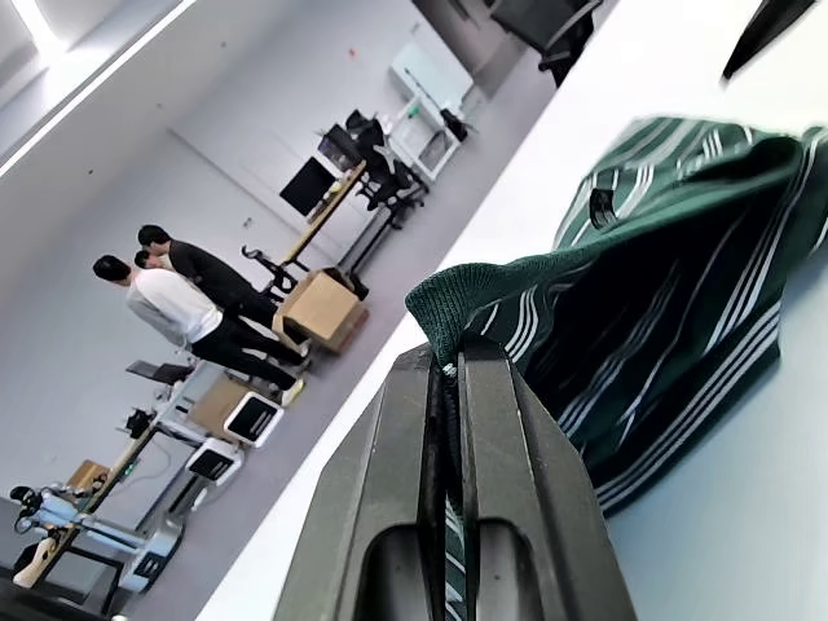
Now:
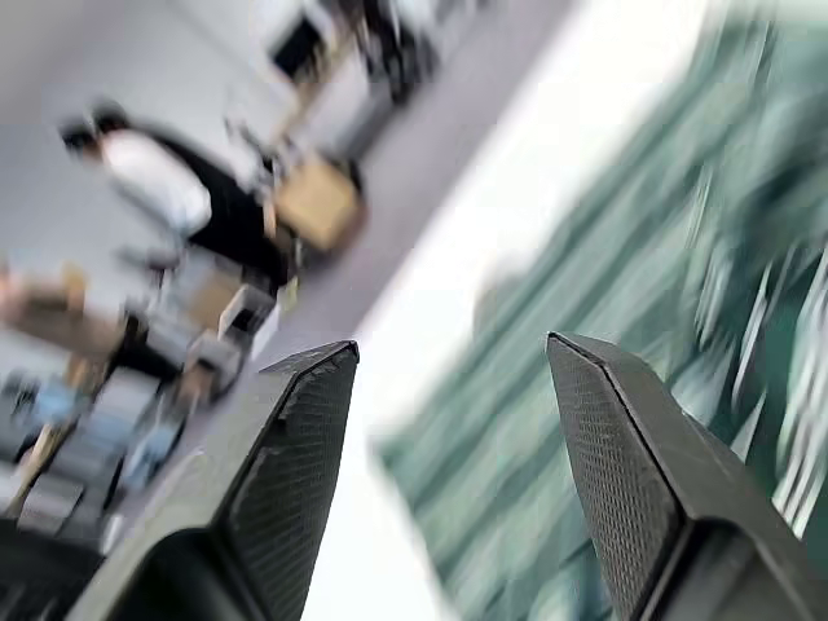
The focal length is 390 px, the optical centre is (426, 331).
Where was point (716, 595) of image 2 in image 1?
on the gripper
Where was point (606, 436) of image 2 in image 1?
on the gripper
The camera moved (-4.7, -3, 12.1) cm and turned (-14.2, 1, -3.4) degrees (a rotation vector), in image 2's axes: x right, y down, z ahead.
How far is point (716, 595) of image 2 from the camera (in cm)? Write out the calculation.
Match in image 1: it moves with the camera, so can't triangulate
Estimated depth: about 5.2 cm
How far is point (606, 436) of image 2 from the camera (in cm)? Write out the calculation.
Match in image 1: it moves with the camera, so can't triangulate
Estimated depth: about 7.1 cm
